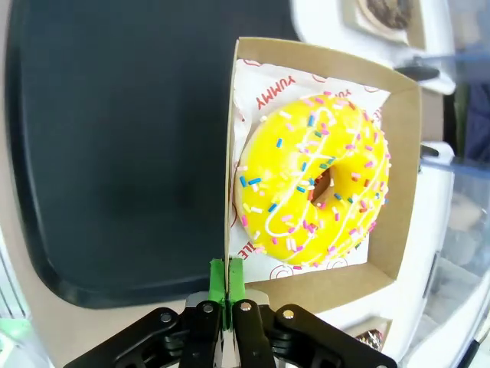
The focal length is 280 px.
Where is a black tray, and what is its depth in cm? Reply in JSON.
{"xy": [118, 83], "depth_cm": 20.3}
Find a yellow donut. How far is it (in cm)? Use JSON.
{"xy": [320, 133], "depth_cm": 10.7}
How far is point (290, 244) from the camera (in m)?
0.119
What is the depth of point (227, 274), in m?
0.122
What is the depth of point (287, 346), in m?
0.094
